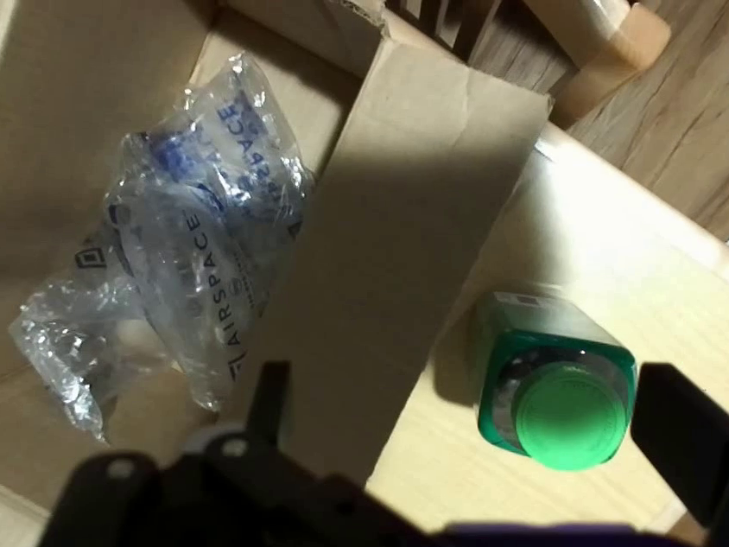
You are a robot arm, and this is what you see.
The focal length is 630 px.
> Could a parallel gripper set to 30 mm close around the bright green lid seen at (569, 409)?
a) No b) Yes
a) No
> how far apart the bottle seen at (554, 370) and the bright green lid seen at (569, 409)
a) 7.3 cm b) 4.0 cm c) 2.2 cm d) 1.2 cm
c) 2.2 cm
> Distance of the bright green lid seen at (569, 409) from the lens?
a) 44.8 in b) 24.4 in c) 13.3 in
c) 13.3 in
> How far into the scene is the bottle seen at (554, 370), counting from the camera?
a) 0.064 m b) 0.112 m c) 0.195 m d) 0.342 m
d) 0.342 m
